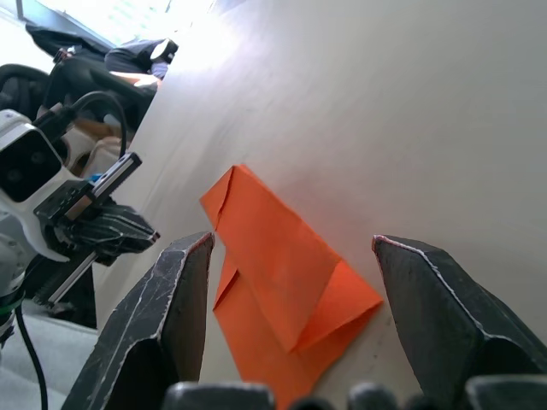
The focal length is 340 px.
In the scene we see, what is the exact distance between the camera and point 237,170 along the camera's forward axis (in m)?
0.214

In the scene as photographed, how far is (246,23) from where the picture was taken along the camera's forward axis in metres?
0.388

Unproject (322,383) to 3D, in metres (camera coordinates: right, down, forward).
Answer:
(0.017, 0.063, 0.115)

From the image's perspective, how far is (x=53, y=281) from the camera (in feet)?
0.780

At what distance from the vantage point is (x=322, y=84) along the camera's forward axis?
0.678 feet

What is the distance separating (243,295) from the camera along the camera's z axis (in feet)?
0.573

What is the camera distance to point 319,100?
20.2cm

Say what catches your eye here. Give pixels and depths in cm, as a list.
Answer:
- paper [282, 283]: 13.3 cm

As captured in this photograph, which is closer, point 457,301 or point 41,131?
point 457,301

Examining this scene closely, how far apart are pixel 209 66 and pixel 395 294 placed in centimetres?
41.8

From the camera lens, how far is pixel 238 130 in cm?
28.1

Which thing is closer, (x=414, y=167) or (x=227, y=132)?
(x=414, y=167)

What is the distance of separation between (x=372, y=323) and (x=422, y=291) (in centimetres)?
4.0

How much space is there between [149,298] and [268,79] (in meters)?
0.243

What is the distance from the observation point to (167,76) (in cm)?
73.1

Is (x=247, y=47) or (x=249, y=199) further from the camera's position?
(x=247, y=47)

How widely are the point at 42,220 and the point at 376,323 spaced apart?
0.218 meters

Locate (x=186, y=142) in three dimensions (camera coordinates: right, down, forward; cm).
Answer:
(-9.9, -6.9, 38.1)
